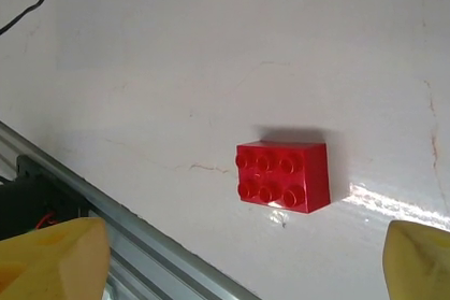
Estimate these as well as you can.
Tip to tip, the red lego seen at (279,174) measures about five centimetres.
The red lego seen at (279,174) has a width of three centimetres.
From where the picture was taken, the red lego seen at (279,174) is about twenty-two centimetres away.
